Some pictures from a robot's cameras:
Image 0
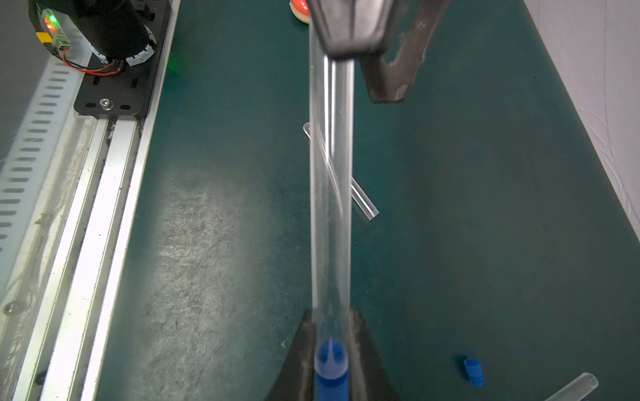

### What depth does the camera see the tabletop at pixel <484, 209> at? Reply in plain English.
It's 33.1 cm away.

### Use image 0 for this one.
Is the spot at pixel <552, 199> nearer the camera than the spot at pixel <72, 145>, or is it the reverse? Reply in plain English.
The spot at pixel <72, 145> is closer to the camera.

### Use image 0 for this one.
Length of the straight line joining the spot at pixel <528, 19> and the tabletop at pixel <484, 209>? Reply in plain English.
Best guess: 52.0 cm.

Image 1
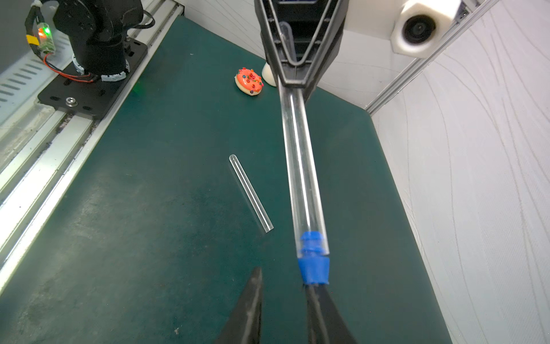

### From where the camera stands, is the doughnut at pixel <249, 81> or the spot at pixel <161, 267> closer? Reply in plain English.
The nearer one is the spot at pixel <161, 267>.

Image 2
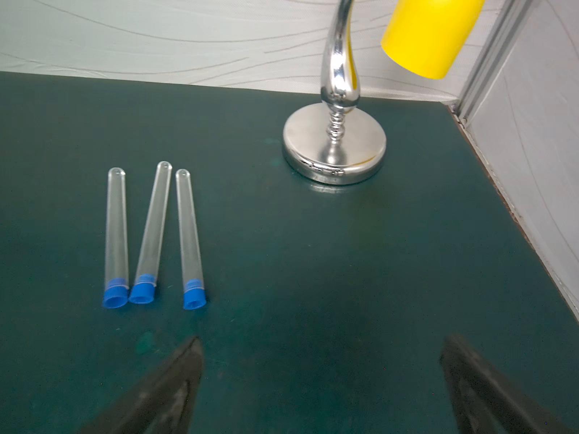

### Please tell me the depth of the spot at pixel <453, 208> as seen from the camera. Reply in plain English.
Roughly 28.2 cm from the viewpoint.

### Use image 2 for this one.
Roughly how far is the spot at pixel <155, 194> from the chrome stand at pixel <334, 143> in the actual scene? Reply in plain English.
They're about 22.4 cm apart.

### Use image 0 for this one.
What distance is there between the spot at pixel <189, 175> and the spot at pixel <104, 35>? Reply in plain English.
roughly 17.0 cm

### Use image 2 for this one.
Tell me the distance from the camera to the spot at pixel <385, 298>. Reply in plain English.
It's about 22.2 cm away.

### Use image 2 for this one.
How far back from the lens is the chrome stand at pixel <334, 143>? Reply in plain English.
About 32.3 cm.

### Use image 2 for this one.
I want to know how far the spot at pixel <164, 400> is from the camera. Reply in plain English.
The spot at pixel <164, 400> sits about 8.0 cm away.

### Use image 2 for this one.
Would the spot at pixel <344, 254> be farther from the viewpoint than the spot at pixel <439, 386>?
yes

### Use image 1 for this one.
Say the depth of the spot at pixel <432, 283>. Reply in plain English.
Its depth is about 49.6 cm.

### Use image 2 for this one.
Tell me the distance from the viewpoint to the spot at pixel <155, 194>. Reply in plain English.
Looks like 29.6 cm.

